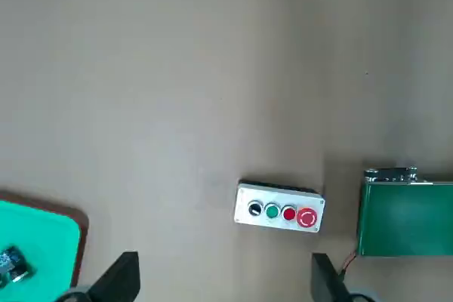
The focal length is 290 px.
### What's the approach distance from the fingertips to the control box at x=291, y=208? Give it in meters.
0.399 m

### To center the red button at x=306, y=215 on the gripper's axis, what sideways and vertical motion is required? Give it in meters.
0.121 m to the right; 0.099 m down

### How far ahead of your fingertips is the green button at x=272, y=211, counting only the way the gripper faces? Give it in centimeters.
39.5 cm

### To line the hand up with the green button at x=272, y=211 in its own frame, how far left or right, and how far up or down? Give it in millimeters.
59 mm to the right; 92 mm down

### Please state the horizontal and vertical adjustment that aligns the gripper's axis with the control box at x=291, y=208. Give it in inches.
3.7 in to the right; 3.4 in down

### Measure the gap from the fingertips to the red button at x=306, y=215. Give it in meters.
0.421 m

